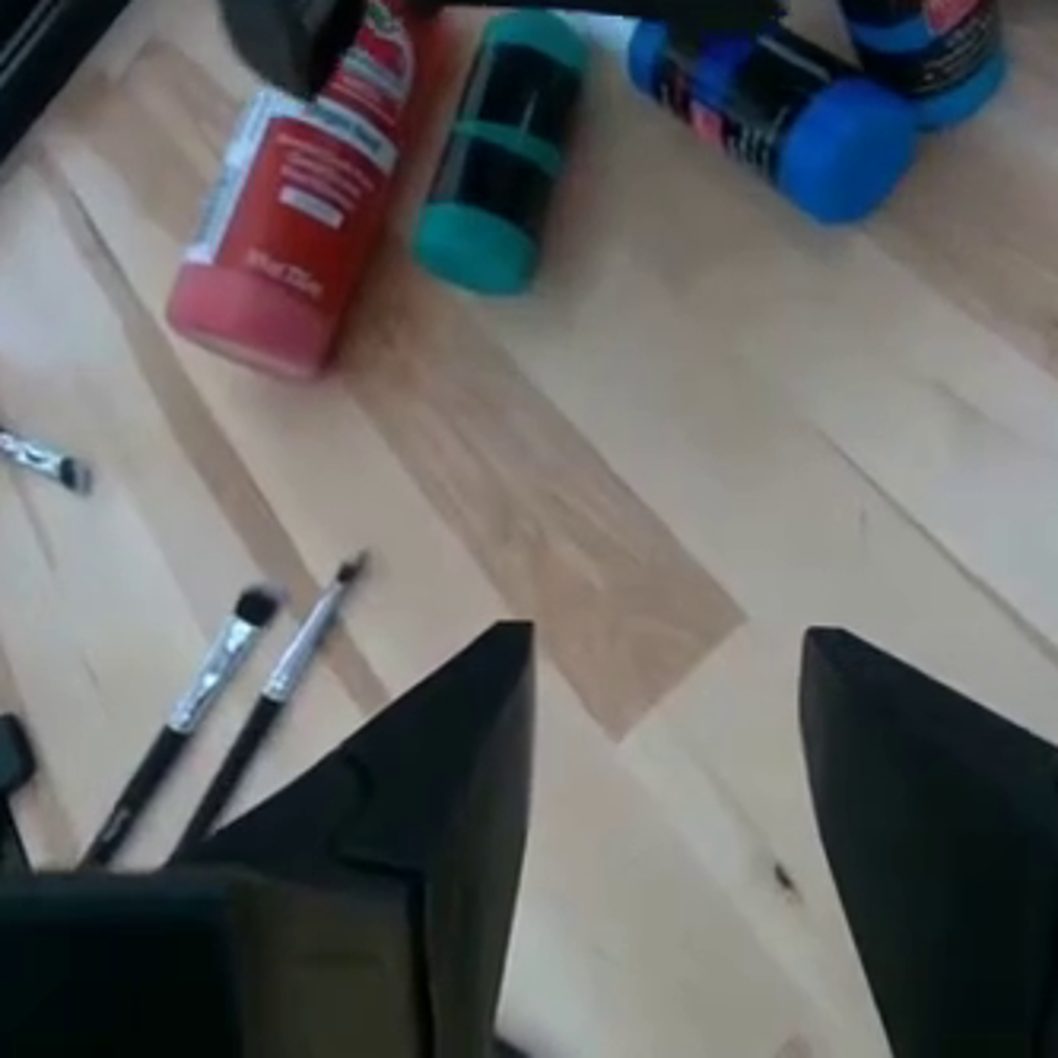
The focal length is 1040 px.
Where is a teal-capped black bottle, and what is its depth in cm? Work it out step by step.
Location: (503, 147)
Edge pixels: (445, 134), (564, 166)
Span in the image = sqrt((564 - 445)^2 + (166 - 134)^2) = 123 px
Physical span ≈ 3.5 cm
Distance from the camera = focal length * physical span / span in the image = 1040 * 3.5 / 123 = 29.6 cm
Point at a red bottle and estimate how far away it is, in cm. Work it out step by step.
Location: (303, 185)
Edge pixels: (234, 139), (393, 204)
Span in the image = sqrt((393 - 234)^2 + (204 - 139)^2) = 172 px
Physical span ≈ 5.0 cm
Distance from the camera = focal length * physical span / span in the image = 1040 * 5.0 / 172 = 30.2 cm
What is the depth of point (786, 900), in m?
0.226
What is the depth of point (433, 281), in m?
0.326
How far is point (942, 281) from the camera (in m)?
0.248
